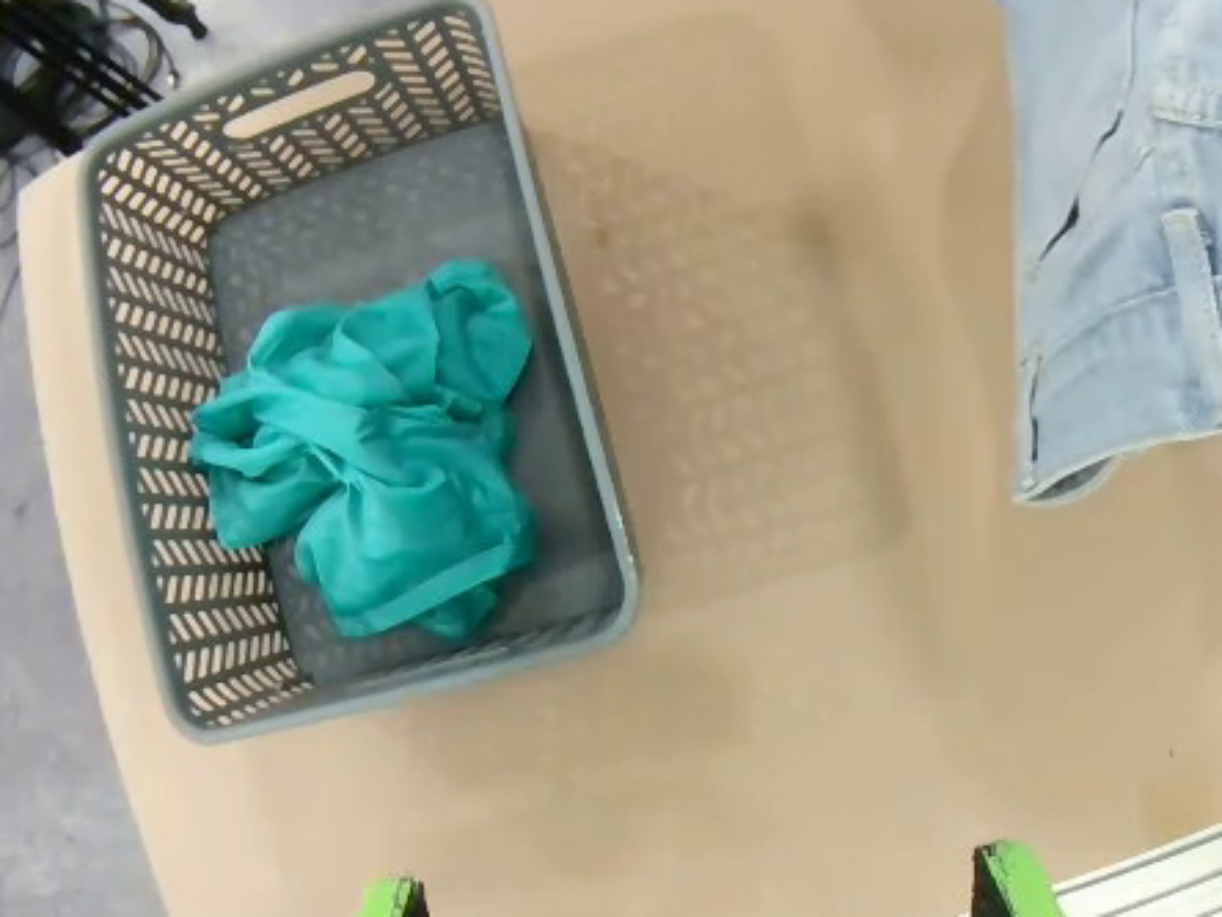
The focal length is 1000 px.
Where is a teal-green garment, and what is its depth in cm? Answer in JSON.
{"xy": [361, 428], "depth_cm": 40.0}
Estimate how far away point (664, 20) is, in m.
0.513
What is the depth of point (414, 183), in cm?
52.0
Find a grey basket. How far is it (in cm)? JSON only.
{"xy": [361, 161], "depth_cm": 52.1}
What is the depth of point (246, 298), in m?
0.527
